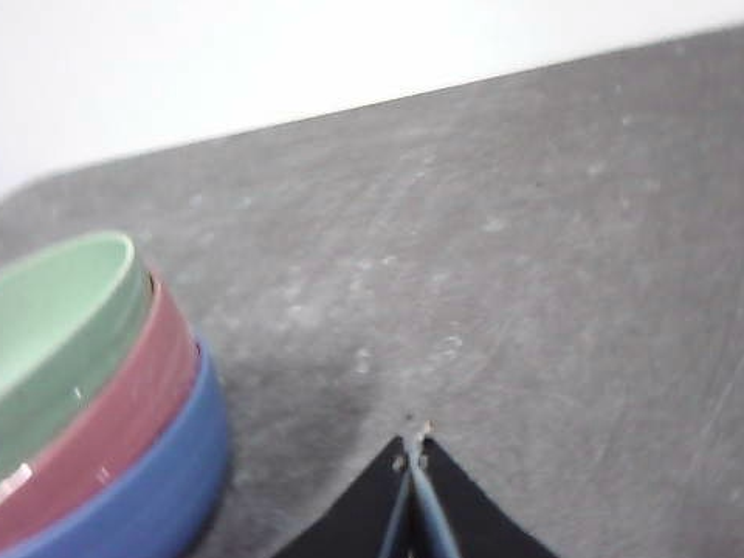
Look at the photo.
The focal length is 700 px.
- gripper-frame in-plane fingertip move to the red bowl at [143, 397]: 9.4 cm left / 4.3 cm down
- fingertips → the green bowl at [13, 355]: 27.4 cm
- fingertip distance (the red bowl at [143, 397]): 14.7 cm
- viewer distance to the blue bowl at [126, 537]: 24.6 cm
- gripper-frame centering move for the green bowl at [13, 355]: 18.8 cm left / 6.4 cm down
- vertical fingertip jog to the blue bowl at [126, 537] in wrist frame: 8.8 cm down
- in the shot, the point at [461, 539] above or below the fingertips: below
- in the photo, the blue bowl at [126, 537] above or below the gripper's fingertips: below
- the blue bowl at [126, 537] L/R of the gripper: left
